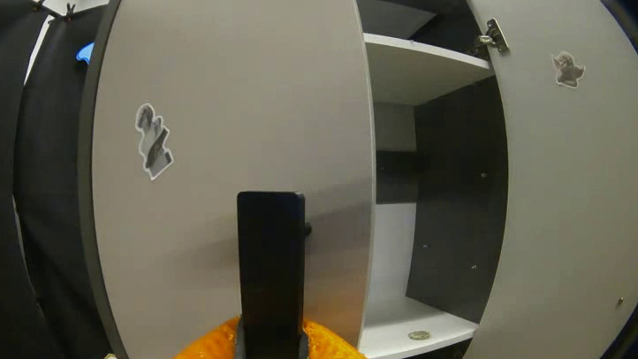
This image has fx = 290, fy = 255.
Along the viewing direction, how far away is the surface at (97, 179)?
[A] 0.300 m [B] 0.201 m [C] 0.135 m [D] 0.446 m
[C]
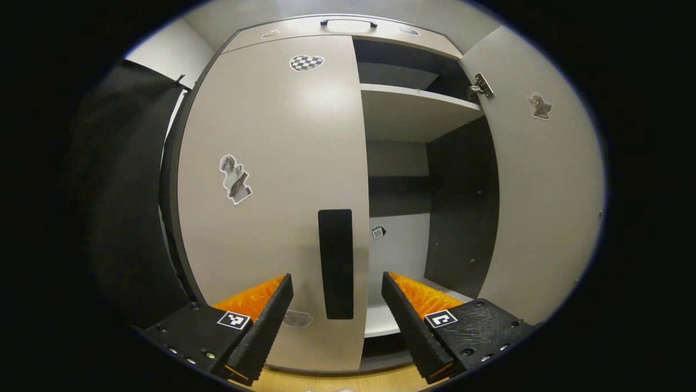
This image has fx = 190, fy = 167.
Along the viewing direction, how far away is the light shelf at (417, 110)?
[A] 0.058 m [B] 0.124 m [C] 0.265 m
[C]
